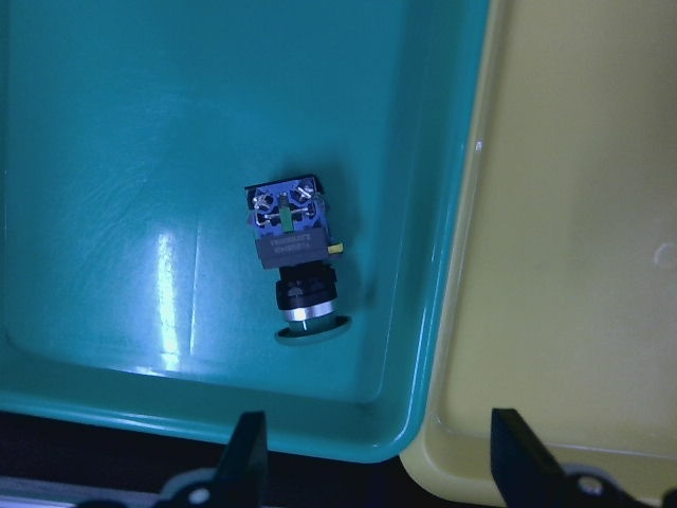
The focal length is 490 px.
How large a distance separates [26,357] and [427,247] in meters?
0.228

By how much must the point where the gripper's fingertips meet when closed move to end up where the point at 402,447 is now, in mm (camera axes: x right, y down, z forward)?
(19, 39, 87)

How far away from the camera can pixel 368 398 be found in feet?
0.883

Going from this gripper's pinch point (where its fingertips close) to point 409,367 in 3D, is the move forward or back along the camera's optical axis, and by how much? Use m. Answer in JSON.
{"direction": "forward", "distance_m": 0.085}

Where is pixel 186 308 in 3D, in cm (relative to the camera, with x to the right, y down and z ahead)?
(-8.3, 3.0, 26.7)

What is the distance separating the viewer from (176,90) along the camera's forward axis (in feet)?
0.811

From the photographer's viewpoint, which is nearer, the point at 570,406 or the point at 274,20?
the point at 274,20

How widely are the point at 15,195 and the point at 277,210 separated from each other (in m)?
0.145

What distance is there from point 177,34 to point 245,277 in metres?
0.127

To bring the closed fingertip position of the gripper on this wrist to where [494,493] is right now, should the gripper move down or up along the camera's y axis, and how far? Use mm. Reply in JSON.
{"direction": "down", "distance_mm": 66}

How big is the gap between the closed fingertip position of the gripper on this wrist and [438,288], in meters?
0.094

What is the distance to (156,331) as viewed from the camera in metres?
0.269

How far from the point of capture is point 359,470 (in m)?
0.282

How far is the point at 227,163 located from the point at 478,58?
0.131 m

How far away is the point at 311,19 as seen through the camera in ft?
0.787

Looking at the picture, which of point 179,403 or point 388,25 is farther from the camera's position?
point 179,403

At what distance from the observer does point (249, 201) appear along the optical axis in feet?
0.753

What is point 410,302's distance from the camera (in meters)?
0.248

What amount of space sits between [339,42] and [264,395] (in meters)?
0.188

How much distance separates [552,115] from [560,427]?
170 millimetres

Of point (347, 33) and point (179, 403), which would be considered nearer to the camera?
point (347, 33)

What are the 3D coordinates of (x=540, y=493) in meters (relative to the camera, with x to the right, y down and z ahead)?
(0.046, 0.055, 0.113)

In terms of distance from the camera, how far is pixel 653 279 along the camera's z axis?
261 millimetres

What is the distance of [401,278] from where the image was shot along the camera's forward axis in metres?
0.254

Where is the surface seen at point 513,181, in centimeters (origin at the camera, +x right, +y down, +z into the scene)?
(8.9, -3.7, 25.2)
